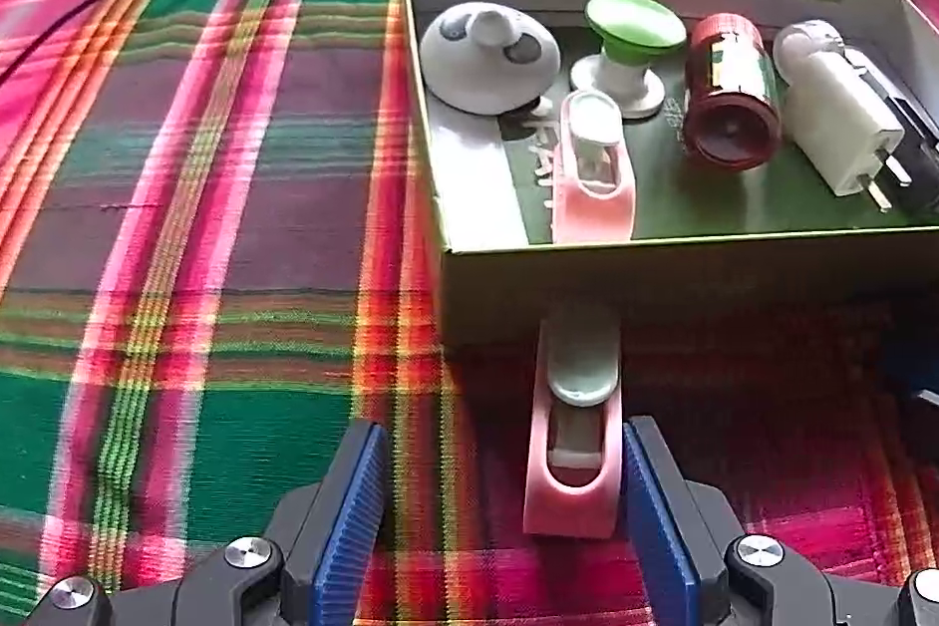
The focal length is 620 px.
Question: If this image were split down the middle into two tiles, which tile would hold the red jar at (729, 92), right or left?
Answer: Right.

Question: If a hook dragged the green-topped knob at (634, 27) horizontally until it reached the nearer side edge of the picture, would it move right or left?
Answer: Right.

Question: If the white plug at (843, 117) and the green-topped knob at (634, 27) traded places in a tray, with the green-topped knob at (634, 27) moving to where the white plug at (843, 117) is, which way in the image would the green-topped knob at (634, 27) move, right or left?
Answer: Right.

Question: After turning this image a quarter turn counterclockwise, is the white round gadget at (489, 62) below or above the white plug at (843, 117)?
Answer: Below.

